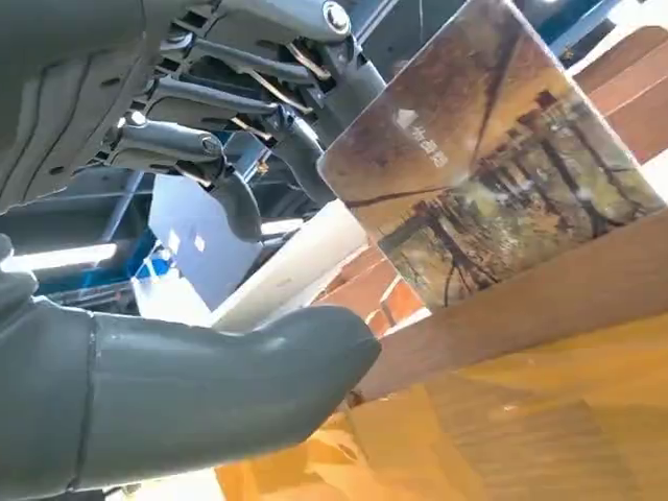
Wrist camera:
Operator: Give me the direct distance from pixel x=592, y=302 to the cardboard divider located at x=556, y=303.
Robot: 0.006 meters.
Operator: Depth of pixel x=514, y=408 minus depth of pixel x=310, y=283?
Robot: -0.720 meters.
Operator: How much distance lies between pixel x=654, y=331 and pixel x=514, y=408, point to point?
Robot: 0.032 meters.
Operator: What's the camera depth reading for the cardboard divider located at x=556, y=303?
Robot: 0.086 meters.
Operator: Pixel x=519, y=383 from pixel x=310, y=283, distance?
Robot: 0.727 meters.
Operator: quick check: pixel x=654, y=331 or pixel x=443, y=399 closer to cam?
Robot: Pixel x=654, y=331.
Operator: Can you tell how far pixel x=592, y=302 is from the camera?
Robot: 0.082 meters.
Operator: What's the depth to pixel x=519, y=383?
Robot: 0.092 meters.
